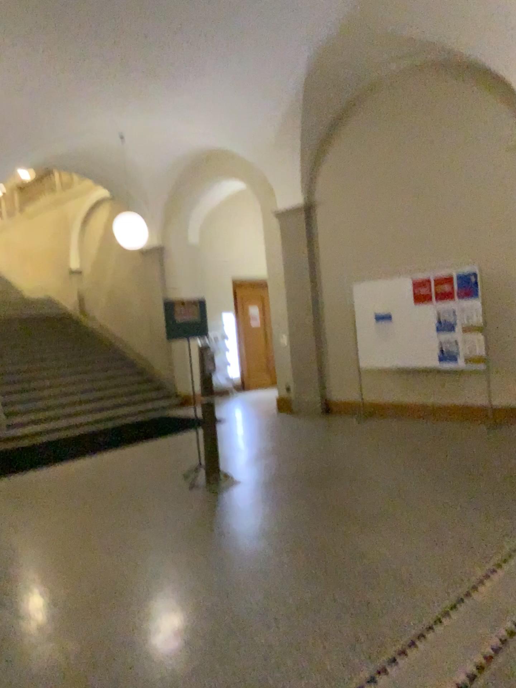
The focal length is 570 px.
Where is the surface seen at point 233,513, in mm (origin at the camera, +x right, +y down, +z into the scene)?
(-178, 1365, 4430)

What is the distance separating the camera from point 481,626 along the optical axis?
8.68 ft

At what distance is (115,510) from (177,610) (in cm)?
189

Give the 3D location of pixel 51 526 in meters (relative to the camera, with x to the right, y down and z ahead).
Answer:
(-1.59, 1.47, 4.43)

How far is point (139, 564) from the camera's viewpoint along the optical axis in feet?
11.8

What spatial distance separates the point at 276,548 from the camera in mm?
3689

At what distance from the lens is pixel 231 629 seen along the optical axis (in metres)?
2.76

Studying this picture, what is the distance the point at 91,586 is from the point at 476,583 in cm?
215

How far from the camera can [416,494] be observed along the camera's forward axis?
176 inches

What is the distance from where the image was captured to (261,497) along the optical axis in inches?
188

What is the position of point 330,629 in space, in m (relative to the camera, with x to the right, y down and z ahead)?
(0.35, 1.37, 2.69)

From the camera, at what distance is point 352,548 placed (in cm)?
360

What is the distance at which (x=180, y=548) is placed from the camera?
382 centimetres

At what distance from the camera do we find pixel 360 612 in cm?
282
